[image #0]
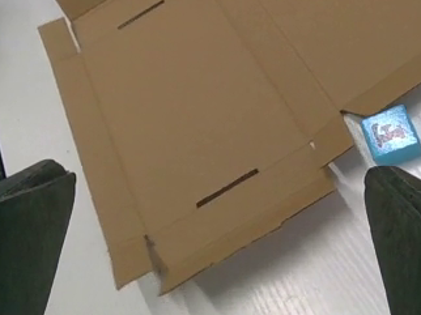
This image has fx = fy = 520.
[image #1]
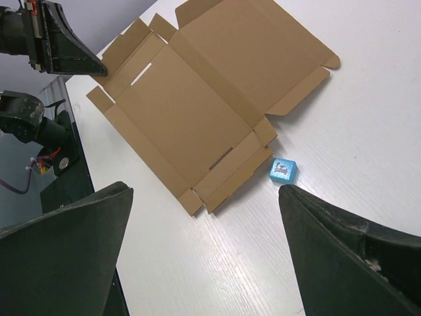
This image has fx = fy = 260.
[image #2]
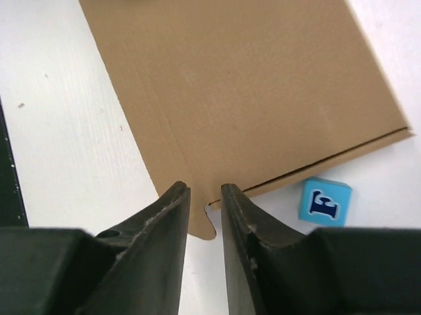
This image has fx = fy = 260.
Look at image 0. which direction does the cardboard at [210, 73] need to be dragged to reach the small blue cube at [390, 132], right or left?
Right
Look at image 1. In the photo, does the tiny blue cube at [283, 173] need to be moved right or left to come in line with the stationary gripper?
Left
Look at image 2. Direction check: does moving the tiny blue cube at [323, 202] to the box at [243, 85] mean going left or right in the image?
Left
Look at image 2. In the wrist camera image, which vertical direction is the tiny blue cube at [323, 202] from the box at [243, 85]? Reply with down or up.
Down
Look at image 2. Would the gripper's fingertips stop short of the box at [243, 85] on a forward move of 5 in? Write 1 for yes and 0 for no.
0
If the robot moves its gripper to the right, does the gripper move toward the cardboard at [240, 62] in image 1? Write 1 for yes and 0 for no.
1
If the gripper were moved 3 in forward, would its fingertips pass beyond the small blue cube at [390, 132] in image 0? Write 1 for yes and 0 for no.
0
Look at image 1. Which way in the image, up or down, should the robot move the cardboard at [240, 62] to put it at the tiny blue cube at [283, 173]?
Down
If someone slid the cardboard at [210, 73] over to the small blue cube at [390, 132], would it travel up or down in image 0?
Down
